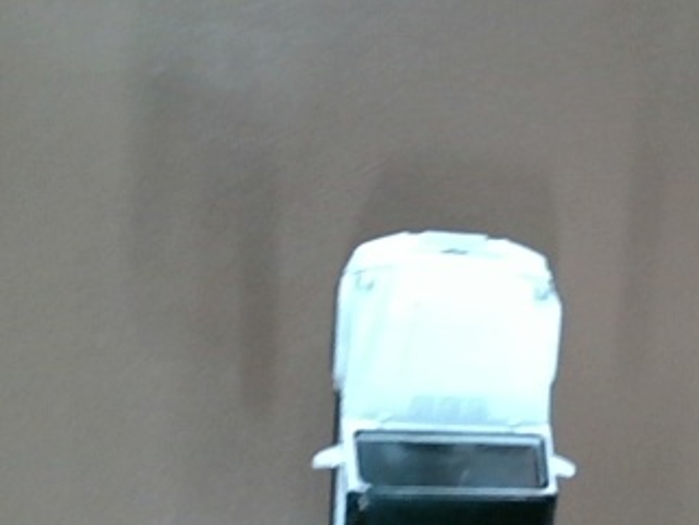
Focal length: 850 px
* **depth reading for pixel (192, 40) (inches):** 8
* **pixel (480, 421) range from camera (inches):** 7
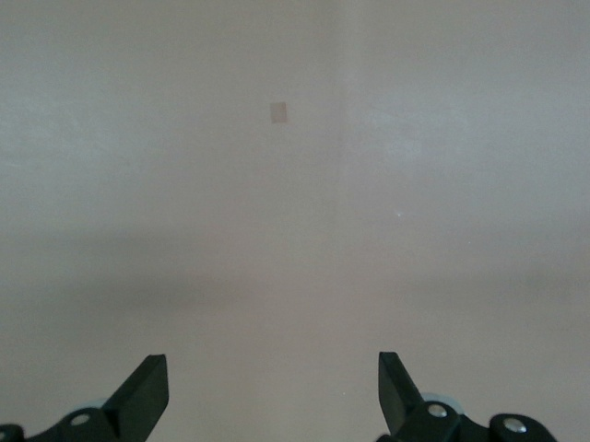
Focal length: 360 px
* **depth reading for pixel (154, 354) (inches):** 23
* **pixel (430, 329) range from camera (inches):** 24
